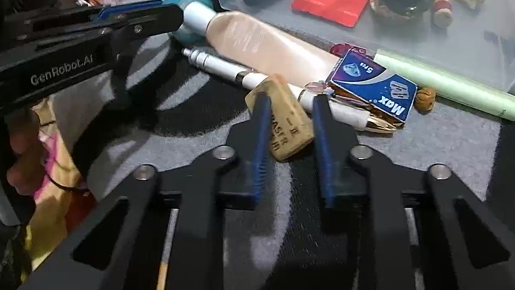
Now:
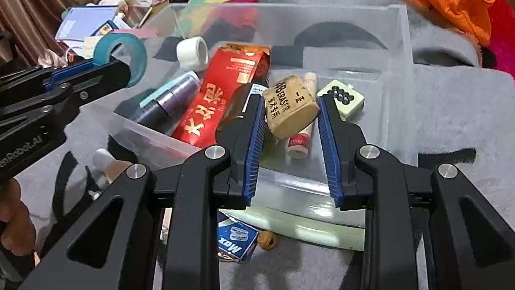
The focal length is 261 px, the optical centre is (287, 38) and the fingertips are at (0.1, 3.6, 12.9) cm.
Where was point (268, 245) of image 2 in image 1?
[428, 104]
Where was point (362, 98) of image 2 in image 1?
out of view
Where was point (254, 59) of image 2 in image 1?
out of view
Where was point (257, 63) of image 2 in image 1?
out of view
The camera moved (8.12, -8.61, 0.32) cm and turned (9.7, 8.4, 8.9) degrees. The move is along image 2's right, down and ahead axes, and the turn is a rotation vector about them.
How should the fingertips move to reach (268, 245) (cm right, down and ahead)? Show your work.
Same point in image 1: (428, 104)
Lens distortion: too large to triangulate
Estimated depth ~ 13.1 cm
Right of the camera ~ -1.3 cm
Down from the camera ~ 13.5 cm
Offset = (right, down, depth) - fingertips = (-1.3, 13.5, 13.1) - (0.1, 3.6, 12.9) = (-1.4, 9.9, 0.2) cm
Between the fingers? no
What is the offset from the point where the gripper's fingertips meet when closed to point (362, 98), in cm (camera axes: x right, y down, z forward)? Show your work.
Same point in image 1: out of view, so can't triangulate
Estimated depth ~ 20.7 cm
Right of the camera ~ 6.2 cm
Down from the camera ~ 4.9 cm
Offset = (right, down, depth) - fingertips = (6.2, 4.9, 20.7) - (0.1, 3.6, 12.9) = (6.1, 1.3, 7.8) cm
Between the fingers? no
